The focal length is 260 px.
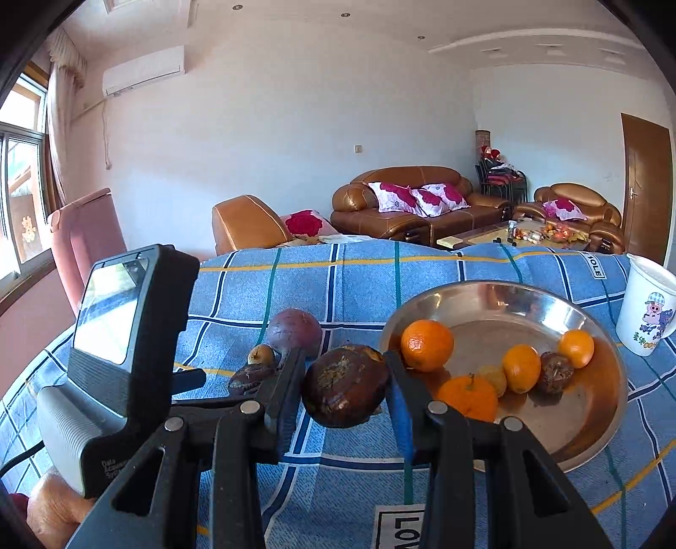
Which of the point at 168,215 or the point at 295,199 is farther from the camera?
the point at 295,199

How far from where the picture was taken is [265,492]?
0.125 meters

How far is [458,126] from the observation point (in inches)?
121.72

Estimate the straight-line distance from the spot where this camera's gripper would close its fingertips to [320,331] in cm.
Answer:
11.5

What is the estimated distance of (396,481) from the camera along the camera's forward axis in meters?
0.128

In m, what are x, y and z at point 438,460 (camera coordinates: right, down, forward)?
(0.025, 0.043, 0.053)

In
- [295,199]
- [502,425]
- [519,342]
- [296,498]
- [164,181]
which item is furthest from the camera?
[295,199]

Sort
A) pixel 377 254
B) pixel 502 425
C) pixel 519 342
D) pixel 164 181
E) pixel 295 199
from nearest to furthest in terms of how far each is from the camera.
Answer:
pixel 502 425, pixel 519 342, pixel 377 254, pixel 164 181, pixel 295 199

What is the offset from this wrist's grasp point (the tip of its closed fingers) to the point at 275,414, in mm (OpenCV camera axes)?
(-21, 1, -58)

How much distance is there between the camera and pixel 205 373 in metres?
0.217

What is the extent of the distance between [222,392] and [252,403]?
0.172 metres

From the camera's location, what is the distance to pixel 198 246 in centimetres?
211.7

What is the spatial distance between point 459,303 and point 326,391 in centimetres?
21.8

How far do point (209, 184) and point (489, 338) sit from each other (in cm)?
241.4

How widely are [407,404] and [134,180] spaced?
8.503 feet

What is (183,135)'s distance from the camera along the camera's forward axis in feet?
5.515

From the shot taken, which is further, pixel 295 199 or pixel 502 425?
pixel 295 199

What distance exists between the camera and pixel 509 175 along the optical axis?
2836 mm

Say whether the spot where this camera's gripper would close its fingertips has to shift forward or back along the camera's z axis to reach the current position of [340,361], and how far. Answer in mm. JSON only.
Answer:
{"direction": "back", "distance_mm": 26}

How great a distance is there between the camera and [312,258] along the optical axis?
0.329m

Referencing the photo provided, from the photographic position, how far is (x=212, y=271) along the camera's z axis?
1.122ft

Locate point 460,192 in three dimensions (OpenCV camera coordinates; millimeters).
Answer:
(1543, -1265, 2924)

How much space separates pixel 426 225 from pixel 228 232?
158.5 centimetres

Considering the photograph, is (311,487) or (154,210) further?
(154,210)

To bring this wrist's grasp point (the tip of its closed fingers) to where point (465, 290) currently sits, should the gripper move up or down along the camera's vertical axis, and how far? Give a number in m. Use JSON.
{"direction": "up", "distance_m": 0.037}

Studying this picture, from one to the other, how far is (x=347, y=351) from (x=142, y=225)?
2.519 metres

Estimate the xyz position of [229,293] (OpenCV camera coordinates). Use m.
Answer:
(-0.149, 0.003, 0.326)
